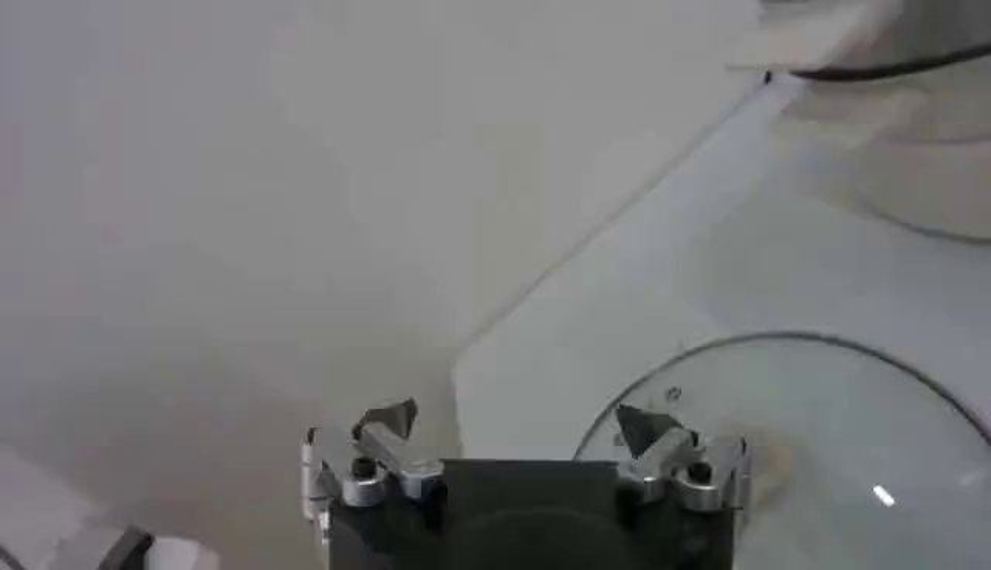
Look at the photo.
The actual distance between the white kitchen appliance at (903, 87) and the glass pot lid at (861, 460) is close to 21 centimetres.
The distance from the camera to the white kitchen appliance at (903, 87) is 27 centimetres.
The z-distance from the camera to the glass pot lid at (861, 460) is 29 centimetres.
